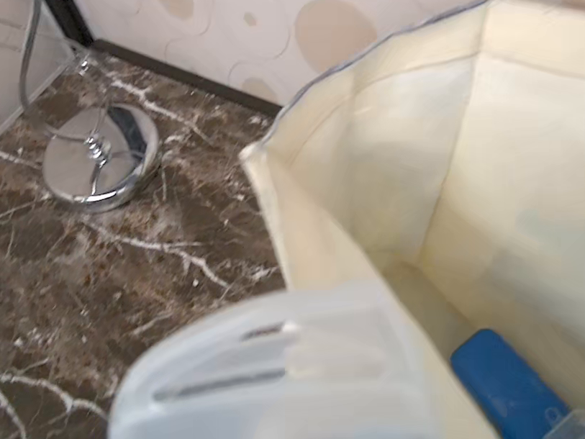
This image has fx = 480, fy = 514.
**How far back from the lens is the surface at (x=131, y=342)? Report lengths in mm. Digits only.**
480

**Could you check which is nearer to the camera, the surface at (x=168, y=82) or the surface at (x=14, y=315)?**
surface at (x=14, y=315)

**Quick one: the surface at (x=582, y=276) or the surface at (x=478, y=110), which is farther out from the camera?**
surface at (x=582, y=276)

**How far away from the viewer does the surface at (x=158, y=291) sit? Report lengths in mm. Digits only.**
503

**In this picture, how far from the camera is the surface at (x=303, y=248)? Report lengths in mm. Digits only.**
205

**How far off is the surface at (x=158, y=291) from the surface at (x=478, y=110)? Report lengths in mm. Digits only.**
357

